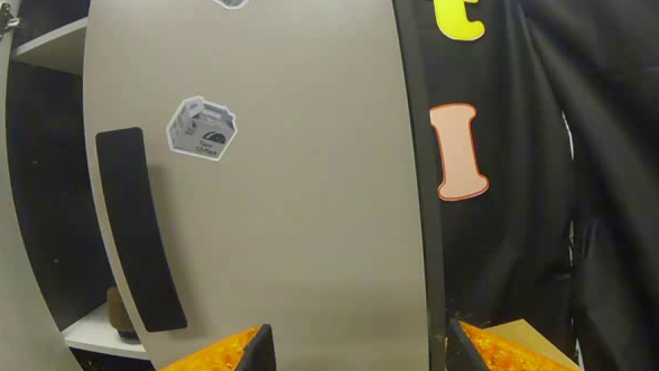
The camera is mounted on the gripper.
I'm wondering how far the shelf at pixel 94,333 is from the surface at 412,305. approximately 434 mm
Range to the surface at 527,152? approximately 974 mm
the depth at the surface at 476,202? approximately 999 mm
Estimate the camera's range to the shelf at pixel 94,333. approximately 386 mm
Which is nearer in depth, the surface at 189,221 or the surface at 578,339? the surface at 189,221
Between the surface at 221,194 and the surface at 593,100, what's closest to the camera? the surface at 221,194
